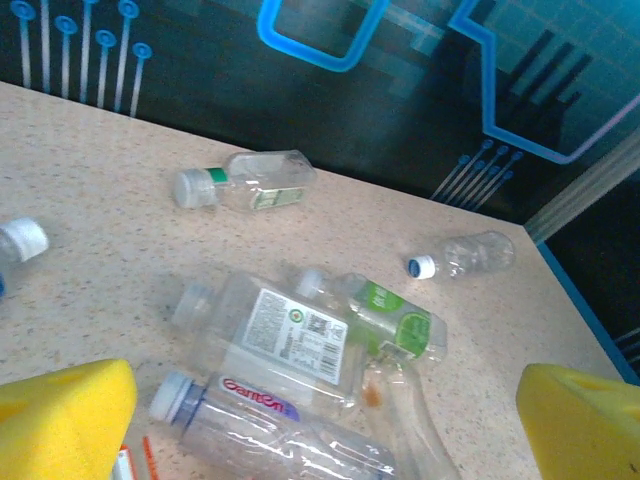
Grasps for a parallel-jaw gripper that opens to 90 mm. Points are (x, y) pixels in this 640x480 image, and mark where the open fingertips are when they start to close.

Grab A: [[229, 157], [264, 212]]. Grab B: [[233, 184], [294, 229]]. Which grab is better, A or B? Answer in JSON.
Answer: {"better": "A", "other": "finger_hits_object"}

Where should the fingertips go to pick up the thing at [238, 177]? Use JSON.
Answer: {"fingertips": [[219, 162], [276, 208]]}

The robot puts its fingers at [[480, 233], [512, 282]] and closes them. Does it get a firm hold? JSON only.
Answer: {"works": false, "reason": "off_balance"}

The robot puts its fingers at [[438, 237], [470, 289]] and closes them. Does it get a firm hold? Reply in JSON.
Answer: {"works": true}

